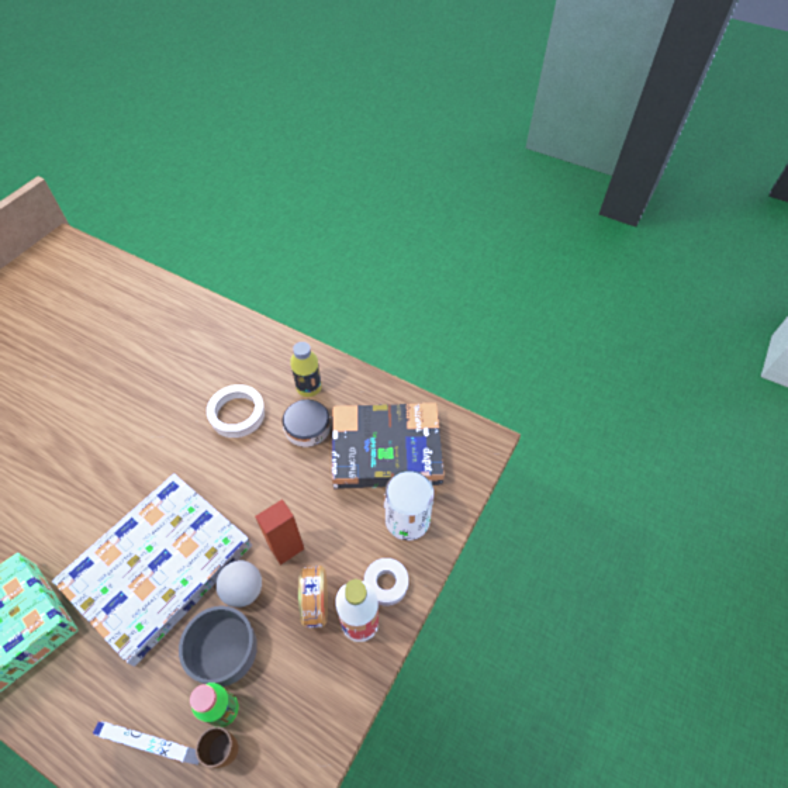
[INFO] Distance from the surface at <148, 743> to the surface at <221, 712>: 9.3 cm
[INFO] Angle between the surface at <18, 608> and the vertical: 90 degrees
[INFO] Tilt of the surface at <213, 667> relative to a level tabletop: 0 degrees
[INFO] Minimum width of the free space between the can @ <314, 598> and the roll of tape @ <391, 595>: 5.8 cm
